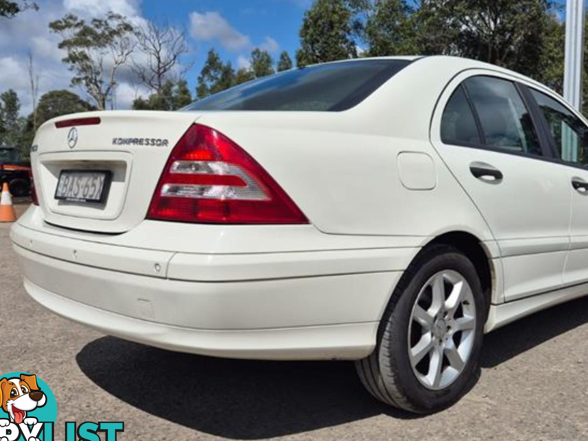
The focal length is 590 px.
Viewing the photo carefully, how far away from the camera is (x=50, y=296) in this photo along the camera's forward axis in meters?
2.53

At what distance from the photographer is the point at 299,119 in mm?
2158

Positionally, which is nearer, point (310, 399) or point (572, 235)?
point (310, 399)

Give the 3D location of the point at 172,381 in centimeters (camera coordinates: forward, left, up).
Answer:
(290, 57, -77)

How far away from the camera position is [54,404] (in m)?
2.67

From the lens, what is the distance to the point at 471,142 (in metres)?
2.66

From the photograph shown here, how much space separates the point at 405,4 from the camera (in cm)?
3252

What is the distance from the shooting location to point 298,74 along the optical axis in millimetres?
3046

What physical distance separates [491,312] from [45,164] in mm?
2158

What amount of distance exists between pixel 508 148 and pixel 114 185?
1853mm

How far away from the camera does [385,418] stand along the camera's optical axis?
7.92 feet

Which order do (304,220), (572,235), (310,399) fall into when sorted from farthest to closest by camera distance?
(572,235) → (310,399) → (304,220)

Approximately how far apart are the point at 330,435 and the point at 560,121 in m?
2.37

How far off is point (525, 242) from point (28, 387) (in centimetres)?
242

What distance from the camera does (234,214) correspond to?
197 cm

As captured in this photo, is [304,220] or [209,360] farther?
[209,360]

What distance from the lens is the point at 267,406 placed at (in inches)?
101

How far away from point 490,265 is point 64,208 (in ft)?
6.17

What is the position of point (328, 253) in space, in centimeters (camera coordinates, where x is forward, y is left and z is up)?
(204, -12, -11)

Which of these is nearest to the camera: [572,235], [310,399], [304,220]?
[304,220]

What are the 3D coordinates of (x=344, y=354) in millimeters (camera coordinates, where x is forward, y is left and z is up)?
(2135, -184, -482)

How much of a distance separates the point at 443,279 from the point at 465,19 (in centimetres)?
2295

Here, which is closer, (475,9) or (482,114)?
(482,114)
